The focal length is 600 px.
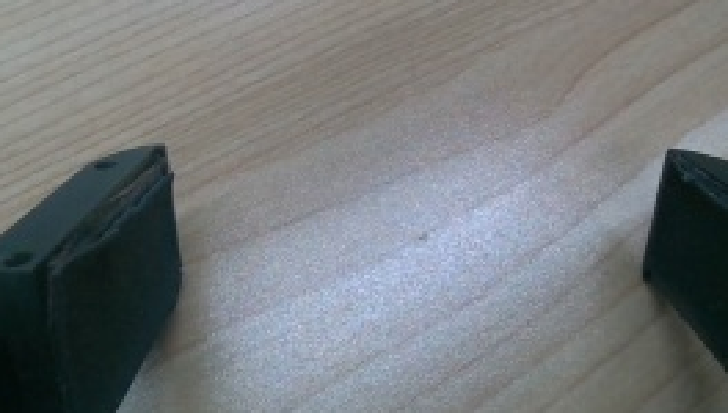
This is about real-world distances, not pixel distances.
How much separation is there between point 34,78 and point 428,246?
84 millimetres

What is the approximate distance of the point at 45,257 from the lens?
6.5 cm

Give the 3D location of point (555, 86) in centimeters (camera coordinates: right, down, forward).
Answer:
(3.8, -2.4, 11.9)

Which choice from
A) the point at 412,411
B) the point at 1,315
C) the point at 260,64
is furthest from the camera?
the point at 260,64

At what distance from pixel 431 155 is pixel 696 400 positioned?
0.197 feet

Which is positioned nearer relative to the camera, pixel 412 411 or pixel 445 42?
pixel 412 411

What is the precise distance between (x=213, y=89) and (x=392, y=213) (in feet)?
0.143

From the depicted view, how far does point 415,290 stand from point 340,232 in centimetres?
1.7

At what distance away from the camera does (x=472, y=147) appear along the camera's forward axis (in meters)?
0.113

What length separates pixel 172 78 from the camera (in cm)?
11.8

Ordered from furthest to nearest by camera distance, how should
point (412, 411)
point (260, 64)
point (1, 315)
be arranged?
point (260, 64)
point (412, 411)
point (1, 315)

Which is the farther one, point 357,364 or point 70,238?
point 357,364

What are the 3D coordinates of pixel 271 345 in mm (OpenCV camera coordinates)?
(-15, 23, 98)

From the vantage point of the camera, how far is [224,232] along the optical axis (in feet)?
0.346

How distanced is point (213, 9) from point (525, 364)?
3.67 inches

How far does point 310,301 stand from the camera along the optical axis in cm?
10.1

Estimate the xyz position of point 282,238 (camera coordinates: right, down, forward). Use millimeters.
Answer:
(-14, 6, 105)

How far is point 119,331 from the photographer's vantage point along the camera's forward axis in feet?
0.253

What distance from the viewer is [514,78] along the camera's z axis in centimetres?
11.9

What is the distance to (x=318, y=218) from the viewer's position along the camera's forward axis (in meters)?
0.107

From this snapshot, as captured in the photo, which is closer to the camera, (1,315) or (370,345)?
(1,315)

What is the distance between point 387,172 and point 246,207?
26 mm

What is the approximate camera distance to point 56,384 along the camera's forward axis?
66 mm
